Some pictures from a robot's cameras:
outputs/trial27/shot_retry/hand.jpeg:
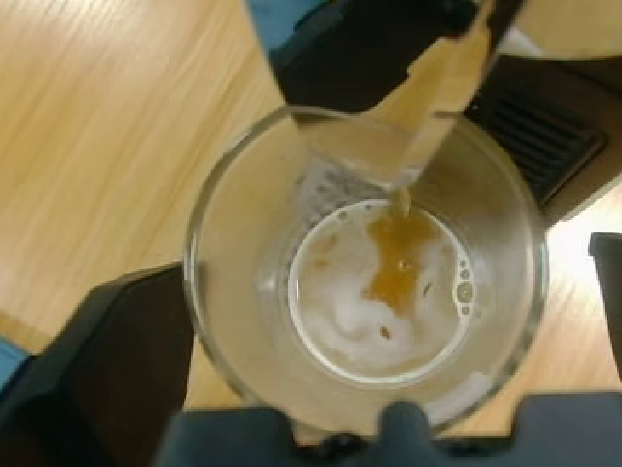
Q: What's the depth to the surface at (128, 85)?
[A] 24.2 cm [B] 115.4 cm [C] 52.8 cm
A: [A] 24.2 cm
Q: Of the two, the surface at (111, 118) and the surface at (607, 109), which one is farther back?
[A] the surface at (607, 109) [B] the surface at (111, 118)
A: [B] the surface at (111, 118)
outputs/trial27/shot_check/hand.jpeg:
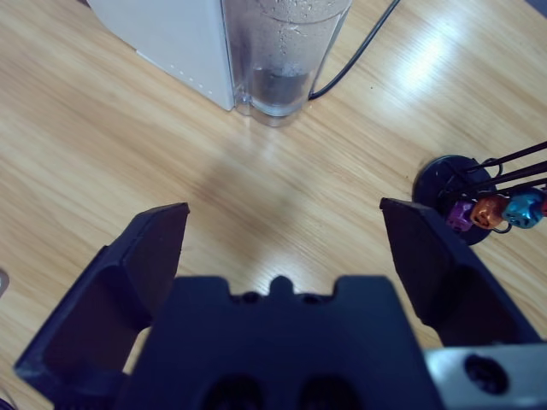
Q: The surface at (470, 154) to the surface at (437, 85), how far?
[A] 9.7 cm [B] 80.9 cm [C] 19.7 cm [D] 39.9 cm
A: [A] 9.7 cm
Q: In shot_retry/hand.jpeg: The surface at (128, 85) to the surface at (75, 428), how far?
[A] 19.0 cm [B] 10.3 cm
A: [A] 19.0 cm
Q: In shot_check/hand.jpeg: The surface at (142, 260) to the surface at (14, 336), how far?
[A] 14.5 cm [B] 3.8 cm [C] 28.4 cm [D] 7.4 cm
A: [C] 28.4 cm
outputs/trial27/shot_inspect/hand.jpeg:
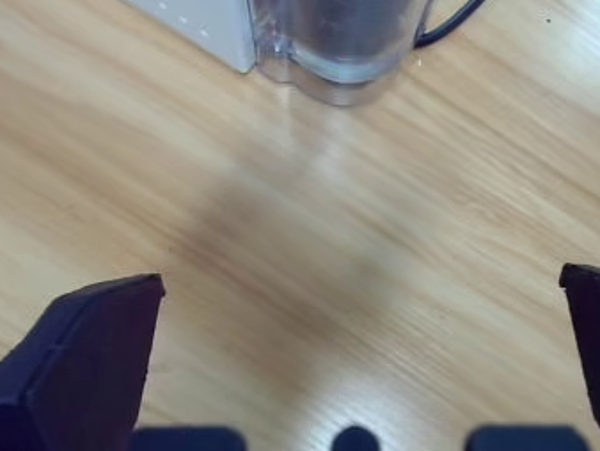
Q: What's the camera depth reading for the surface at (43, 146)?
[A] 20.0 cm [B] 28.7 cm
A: [B] 28.7 cm
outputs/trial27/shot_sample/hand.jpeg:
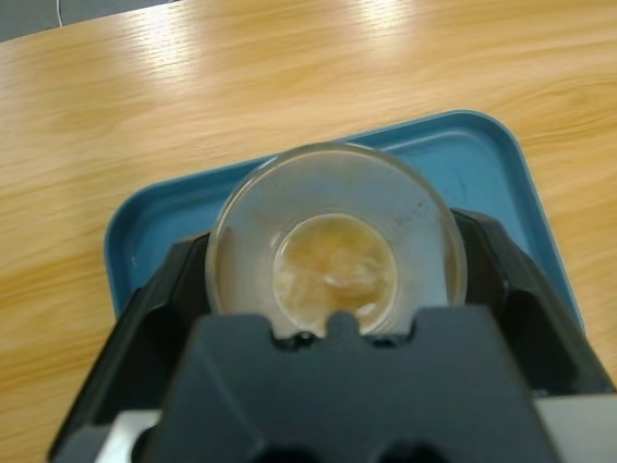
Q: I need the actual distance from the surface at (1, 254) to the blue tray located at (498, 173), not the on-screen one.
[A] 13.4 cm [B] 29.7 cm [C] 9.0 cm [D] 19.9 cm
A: [B] 29.7 cm
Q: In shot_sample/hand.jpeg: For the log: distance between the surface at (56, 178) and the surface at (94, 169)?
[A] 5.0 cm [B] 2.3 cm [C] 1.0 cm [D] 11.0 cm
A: [B] 2.3 cm
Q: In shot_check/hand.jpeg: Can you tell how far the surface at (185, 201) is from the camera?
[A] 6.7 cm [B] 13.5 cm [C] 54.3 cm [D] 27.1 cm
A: [D] 27.1 cm
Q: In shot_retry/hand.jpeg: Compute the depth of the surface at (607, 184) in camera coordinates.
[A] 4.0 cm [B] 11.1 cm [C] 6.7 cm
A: [B] 11.1 cm
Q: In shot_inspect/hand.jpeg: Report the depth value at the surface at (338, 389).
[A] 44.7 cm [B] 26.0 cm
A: [B] 26.0 cm
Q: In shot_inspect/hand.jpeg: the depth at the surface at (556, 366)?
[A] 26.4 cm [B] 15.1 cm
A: [A] 26.4 cm
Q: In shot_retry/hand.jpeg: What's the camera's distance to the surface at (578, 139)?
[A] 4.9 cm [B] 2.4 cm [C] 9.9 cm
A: [C] 9.9 cm
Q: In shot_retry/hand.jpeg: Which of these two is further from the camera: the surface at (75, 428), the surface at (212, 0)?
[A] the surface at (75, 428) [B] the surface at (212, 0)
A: [B] the surface at (212, 0)
